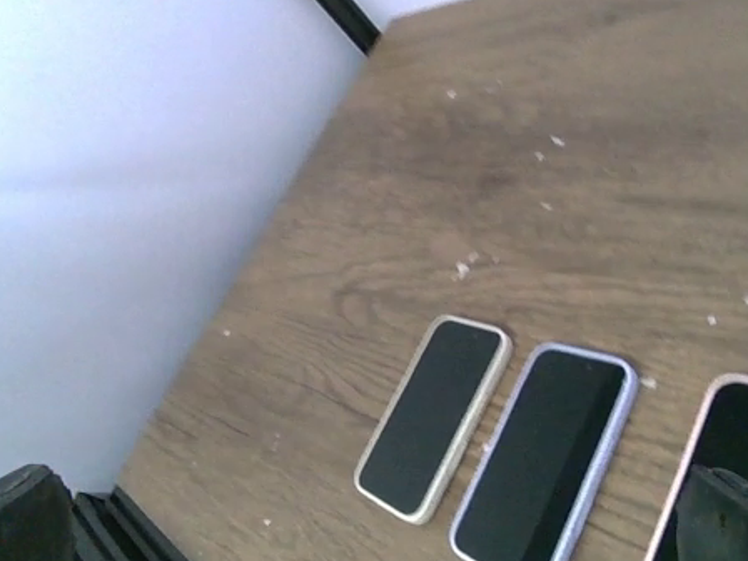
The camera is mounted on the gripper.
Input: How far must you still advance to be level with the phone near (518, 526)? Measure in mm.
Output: 217 millimeters
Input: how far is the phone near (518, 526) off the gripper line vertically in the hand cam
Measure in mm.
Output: 232 millimeters down
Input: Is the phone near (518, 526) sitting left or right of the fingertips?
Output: right
